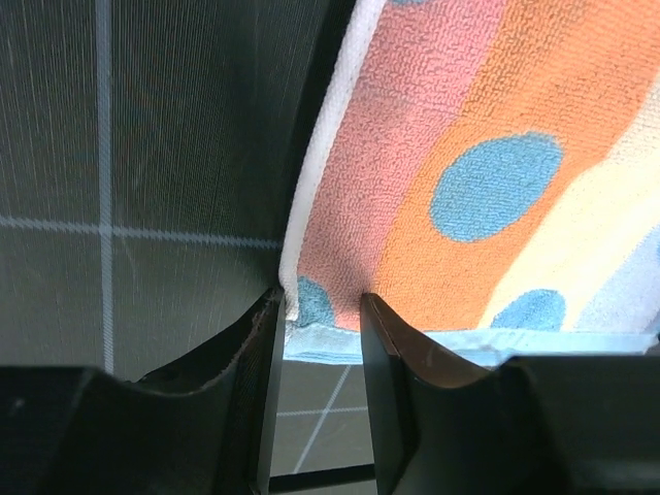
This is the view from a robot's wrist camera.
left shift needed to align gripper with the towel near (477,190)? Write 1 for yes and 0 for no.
0
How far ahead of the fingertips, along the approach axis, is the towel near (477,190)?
0.020 m
